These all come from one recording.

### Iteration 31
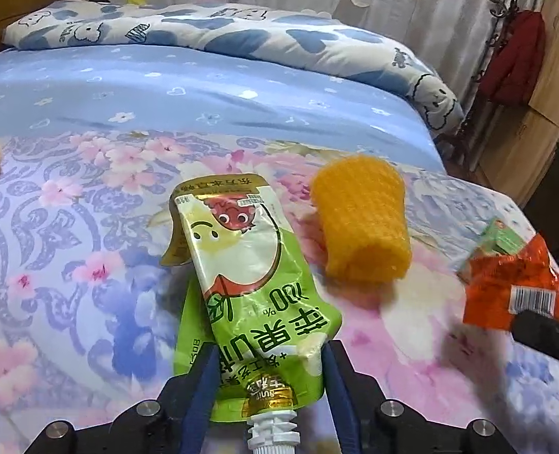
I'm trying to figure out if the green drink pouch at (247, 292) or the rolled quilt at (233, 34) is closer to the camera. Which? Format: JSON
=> {"estimate": "green drink pouch"}
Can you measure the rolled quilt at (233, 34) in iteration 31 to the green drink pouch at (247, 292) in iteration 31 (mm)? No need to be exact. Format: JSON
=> {"estimate_mm": 997}

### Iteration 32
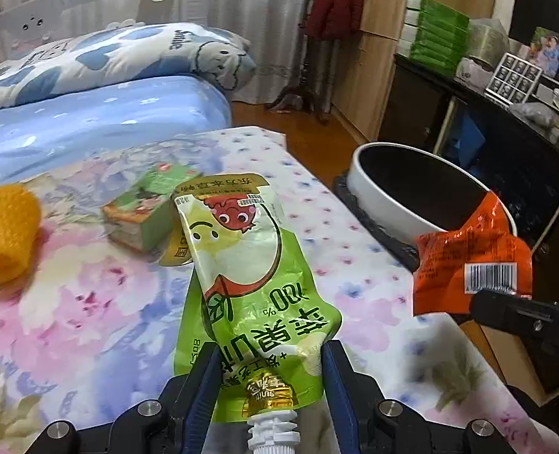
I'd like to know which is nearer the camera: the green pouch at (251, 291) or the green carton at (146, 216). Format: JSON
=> {"estimate": "green pouch"}
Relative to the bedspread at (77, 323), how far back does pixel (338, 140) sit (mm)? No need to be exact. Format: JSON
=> {"estimate_mm": 1753}
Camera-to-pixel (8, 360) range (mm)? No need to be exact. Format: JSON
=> {"estimate_mm": 142}
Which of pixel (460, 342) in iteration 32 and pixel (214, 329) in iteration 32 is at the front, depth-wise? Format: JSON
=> {"estimate": "pixel (214, 329) in iteration 32"}

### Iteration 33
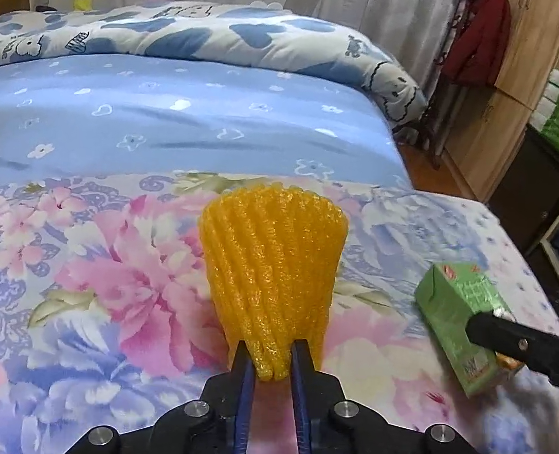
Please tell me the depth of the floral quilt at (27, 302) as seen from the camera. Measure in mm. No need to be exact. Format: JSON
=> {"estimate_mm": 144}
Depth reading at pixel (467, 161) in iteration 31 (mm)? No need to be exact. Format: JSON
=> {"estimate_mm": 2024}
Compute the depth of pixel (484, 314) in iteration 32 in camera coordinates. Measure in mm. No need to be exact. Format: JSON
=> {"estimate_mm": 125}

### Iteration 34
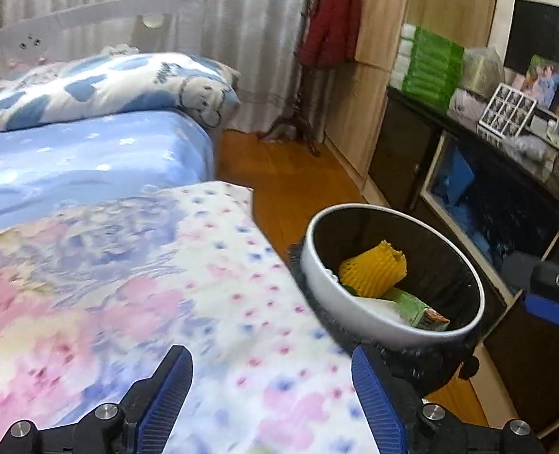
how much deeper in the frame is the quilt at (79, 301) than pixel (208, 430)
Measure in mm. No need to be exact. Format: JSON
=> {"estimate_mm": 66}
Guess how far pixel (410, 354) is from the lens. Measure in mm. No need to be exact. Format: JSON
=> {"estimate_mm": 219}
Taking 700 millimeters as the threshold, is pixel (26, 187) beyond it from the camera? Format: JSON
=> {"estimate": false}
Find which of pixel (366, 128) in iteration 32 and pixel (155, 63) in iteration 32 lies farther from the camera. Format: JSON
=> {"estimate": "pixel (366, 128) in iteration 32"}
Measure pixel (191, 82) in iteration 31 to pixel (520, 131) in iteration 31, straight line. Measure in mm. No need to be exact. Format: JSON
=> {"estimate_mm": 1934}
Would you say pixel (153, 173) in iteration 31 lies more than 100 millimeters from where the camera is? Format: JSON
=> {"estimate": true}
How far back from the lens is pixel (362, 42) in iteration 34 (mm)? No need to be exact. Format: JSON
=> {"estimate_mm": 1623}
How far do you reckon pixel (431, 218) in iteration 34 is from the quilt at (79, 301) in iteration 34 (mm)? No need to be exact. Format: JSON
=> {"estimate_mm": 1189}
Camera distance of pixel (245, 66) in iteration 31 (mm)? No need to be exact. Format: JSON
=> {"estimate_mm": 784}
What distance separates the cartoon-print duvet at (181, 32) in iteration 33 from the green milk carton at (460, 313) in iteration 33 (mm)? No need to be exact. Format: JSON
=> {"estimate_mm": 961}
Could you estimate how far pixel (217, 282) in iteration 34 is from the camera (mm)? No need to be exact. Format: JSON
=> {"estimate_mm": 285}
